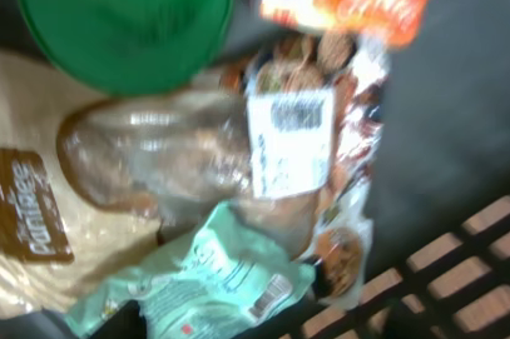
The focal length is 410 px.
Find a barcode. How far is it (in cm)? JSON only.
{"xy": [278, 289], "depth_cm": 21.2}
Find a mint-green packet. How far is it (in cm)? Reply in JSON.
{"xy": [219, 279], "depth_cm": 20.3}
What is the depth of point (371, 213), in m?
0.237
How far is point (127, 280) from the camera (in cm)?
20.7
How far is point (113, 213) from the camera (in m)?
0.209
